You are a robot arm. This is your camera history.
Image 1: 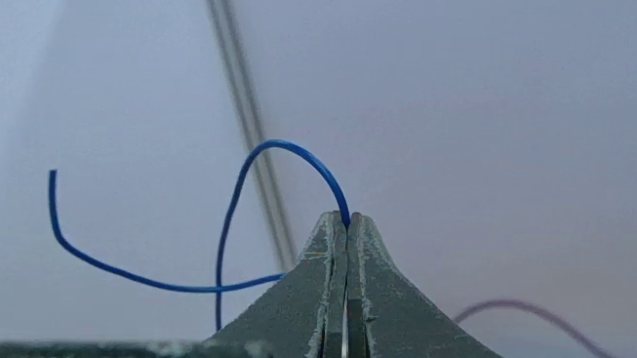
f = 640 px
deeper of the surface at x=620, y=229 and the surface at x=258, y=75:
the surface at x=258, y=75
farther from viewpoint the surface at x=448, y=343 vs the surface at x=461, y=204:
the surface at x=461, y=204
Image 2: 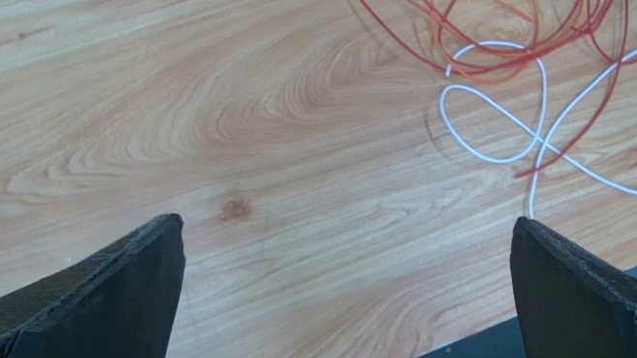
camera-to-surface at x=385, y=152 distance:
38 centimeters
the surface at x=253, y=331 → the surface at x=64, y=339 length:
28 centimeters
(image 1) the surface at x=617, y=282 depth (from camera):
87 centimeters
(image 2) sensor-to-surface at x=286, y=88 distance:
38 centimeters
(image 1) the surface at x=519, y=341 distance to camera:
99 centimeters
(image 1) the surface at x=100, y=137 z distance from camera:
86 centimeters
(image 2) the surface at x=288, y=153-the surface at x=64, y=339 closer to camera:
the surface at x=64, y=339
